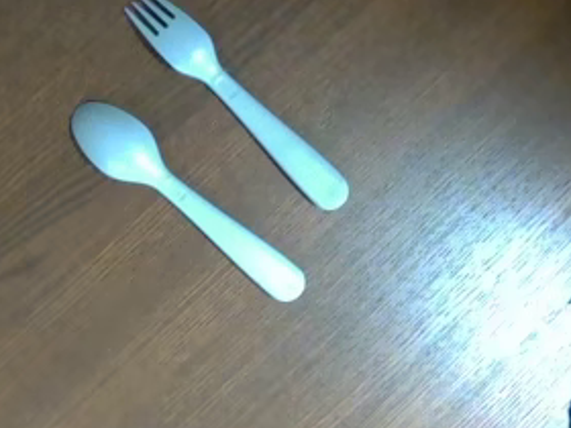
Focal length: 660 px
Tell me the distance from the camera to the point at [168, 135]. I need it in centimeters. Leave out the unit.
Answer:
35.7
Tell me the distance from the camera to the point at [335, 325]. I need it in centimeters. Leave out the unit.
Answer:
39.6
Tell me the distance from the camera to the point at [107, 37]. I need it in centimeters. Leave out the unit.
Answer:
34.2
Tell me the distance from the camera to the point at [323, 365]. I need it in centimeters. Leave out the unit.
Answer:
39.8
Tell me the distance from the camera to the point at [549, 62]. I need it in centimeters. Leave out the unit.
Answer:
40.0
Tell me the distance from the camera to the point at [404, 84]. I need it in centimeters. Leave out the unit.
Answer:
38.3
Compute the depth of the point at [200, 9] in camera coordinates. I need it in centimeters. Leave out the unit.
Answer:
35.1
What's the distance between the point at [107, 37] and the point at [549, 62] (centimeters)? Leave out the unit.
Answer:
25.6
